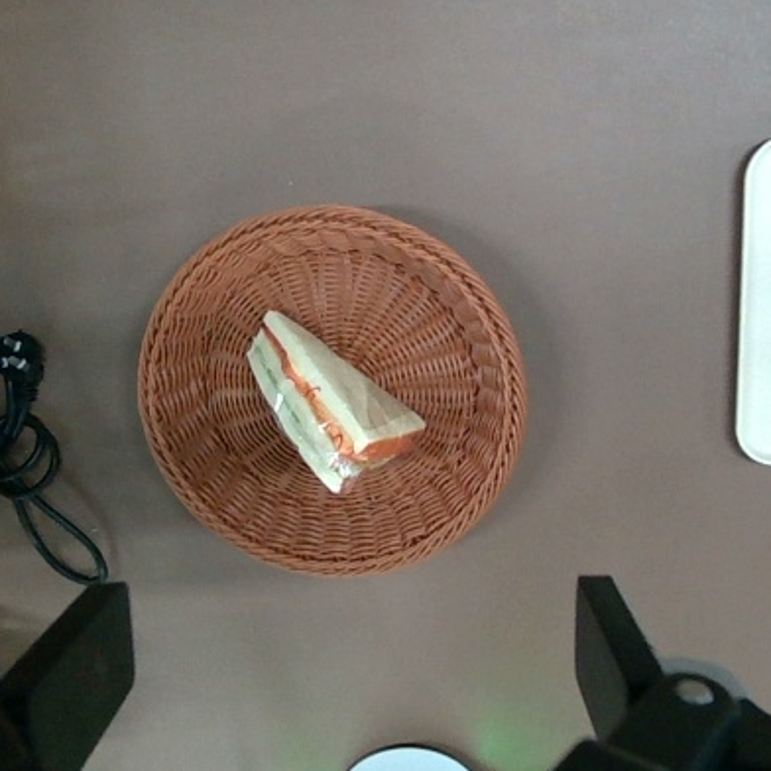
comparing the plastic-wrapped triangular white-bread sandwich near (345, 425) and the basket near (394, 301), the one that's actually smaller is the plastic-wrapped triangular white-bread sandwich.
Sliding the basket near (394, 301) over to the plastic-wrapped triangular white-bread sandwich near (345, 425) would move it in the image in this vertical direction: down.
